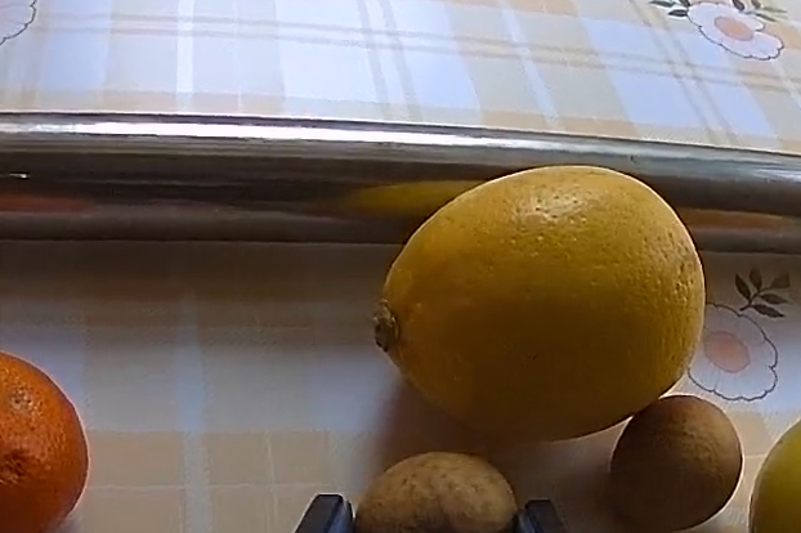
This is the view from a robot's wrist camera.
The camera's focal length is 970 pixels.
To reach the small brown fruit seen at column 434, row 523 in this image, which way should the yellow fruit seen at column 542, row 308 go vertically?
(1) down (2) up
(1) down
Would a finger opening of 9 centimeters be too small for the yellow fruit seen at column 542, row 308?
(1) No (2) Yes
(1) No
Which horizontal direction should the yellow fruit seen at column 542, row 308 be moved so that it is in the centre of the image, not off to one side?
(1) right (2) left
(2) left
